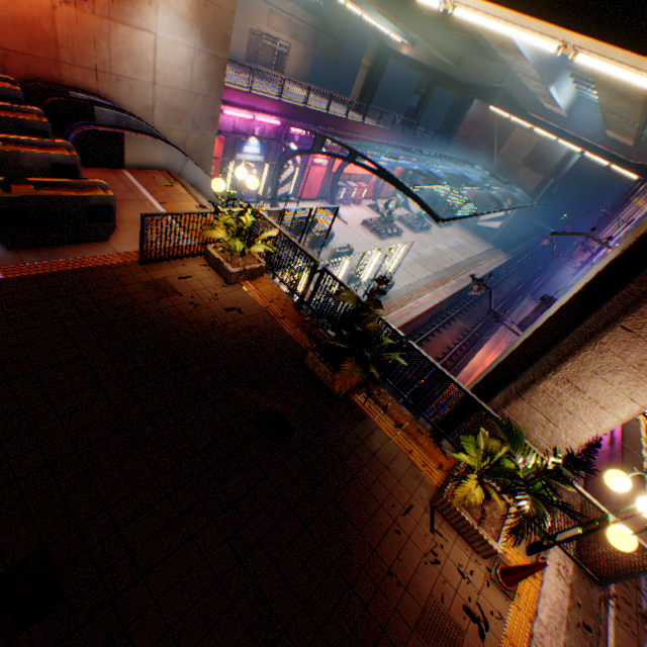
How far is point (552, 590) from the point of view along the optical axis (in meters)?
5.01

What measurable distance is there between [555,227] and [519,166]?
46.9 m

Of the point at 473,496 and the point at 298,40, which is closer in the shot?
the point at 473,496

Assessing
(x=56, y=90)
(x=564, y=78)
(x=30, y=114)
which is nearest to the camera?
(x=30, y=114)

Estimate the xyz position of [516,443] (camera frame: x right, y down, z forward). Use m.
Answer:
(2.90, 1.80, 4.87)

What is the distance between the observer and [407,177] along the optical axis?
40156mm

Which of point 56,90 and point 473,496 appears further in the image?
point 56,90

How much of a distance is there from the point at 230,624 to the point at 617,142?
3754 cm

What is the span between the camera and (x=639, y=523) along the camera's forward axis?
5648 mm

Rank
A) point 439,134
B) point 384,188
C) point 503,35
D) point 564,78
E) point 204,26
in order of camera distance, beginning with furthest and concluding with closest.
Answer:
point 439,134 → point 384,188 → point 564,78 → point 503,35 → point 204,26

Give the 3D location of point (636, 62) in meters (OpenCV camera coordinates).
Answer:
(4.50, -3.76, 4.66)

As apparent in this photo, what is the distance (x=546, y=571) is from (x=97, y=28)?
1808cm

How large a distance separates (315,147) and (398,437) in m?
20.1

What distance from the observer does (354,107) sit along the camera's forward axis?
3975 cm

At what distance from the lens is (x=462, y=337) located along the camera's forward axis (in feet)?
82.3

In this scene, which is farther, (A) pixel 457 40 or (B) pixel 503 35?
(A) pixel 457 40

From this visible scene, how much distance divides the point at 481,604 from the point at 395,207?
30633 millimetres

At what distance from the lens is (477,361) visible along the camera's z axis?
68.9ft

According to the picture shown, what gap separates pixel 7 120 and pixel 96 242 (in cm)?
363

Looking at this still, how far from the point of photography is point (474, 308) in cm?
2962

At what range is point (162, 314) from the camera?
20.3ft

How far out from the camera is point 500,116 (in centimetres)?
3838

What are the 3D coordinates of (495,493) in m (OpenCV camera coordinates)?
(2.54, 2.51, 4.77)
